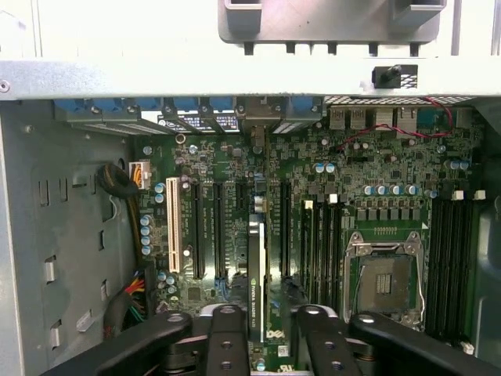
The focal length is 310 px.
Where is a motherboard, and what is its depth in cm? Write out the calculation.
Location: (318, 215)
Opposite edges: (154, 263), (474, 214)
Apparent size = sqrt((474 - 154)^2 + (263 - 214)^2) = 324 px
Actual size: about 30.6 cm
Distance from the camera = focal length * actual size / apparent size = 310 * 30.6 / 324 = 29.3 cm
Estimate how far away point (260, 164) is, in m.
0.284
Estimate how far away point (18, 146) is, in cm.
14.6
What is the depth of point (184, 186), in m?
0.274
